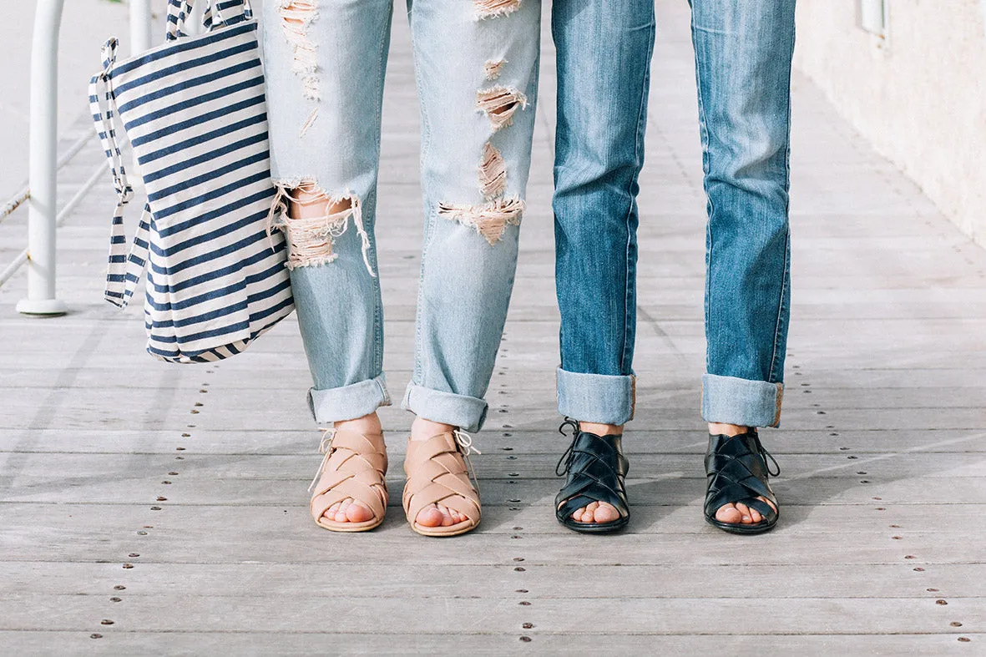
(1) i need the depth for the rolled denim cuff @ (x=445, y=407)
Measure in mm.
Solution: Somewhere near 2817 mm.
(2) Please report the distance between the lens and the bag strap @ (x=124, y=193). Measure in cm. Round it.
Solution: Its depth is about 273 cm.
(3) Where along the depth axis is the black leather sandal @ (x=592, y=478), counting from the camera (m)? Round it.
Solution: 2.80 m.
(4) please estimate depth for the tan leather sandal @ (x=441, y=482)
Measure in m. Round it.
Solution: Depth: 2.79 m.
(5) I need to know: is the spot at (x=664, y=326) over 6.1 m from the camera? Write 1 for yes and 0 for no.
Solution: 0
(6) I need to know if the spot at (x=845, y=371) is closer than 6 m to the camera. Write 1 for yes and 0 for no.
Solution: 1
